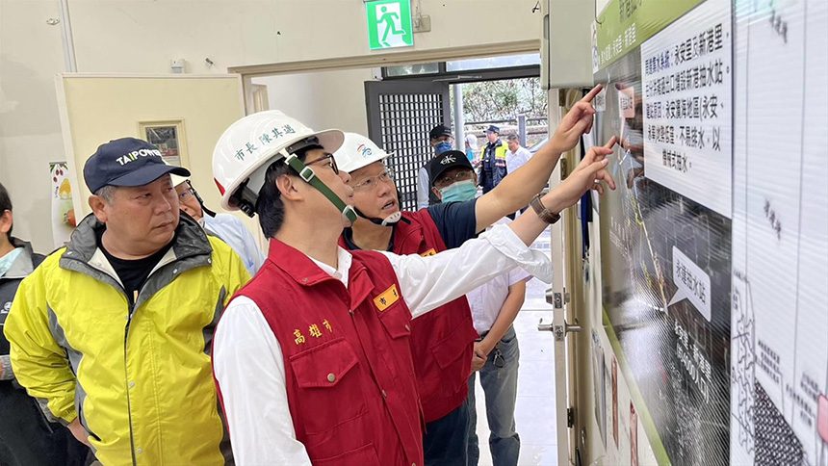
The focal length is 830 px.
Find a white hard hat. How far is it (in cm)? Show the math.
Location: (259, 151)
Opposite edges: (213, 176), (337, 129)
Apparent span = sqrt((337 - 213)^2 + (176 - 129)^2) = 133 px
Real span ≈ 26.1 cm
Distance = focal length * real span / apparent span = 830 * 26.1 / 133 = 162.9 cm
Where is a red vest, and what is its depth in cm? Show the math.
Location: (436, 328)
Opposite edges: (419, 211), (450, 411)
Apparent span = sqrt((450 - 419)^2 + (411 - 211)^2) = 202 px
Real span ≈ 50.6 cm
Distance = focal length * real span / apparent span = 830 * 50.6 / 202 = 207.9 cm
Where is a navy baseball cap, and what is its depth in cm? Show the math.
Location: (126, 165)
Opposite edges: (84, 168), (189, 170)
Apparent span = sqrt((189 - 84)^2 + (170 - 168)^2) = 105 px
Real span ≈ 24.4 cm
Distance = focal length * real span / apparent span = 830 * 24.4 / 105 = 192.9 cm
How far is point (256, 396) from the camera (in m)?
1.422
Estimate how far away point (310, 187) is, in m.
1.593
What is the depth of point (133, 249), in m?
1.965
